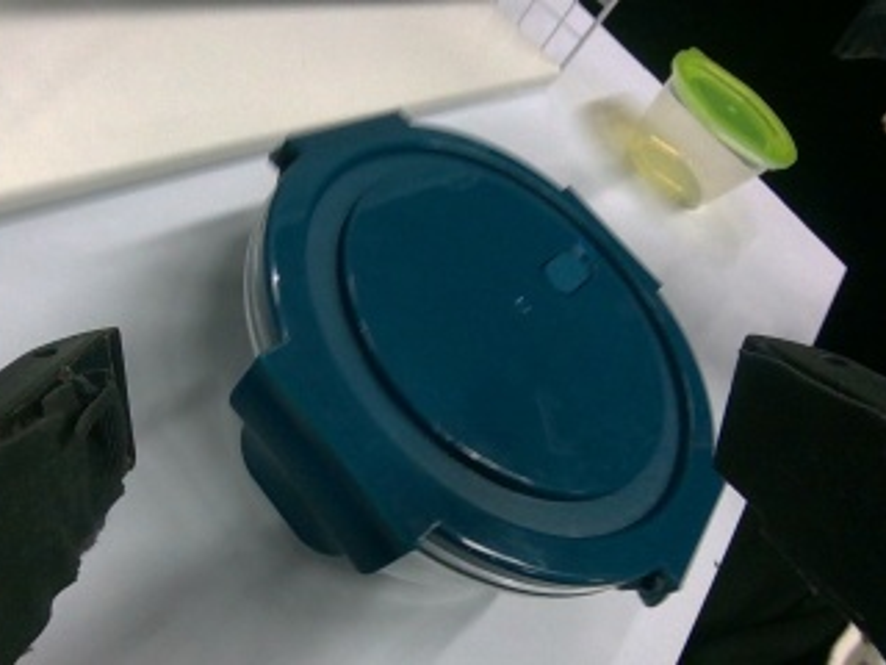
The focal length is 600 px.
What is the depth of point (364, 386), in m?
0.132
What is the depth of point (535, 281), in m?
0.179
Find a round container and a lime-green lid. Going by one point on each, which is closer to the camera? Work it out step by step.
Round container: at (469, 397), depth: about 14.2 cm
Lime-green lid: at (715, 95), depth: about 40.6 cm
Compare the depths: 14.2 < 40.6
Closer to the camera: round container
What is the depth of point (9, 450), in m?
0.061
